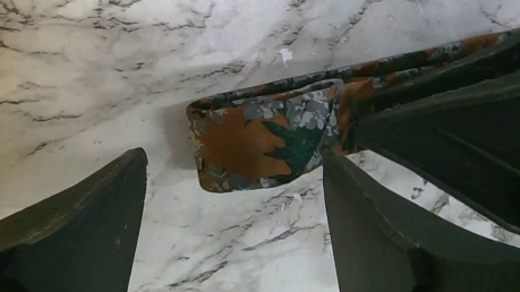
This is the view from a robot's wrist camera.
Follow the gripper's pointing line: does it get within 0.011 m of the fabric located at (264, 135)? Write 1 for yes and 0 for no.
0
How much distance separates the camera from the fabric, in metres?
Roughly 0.179 m from the viewpoint.
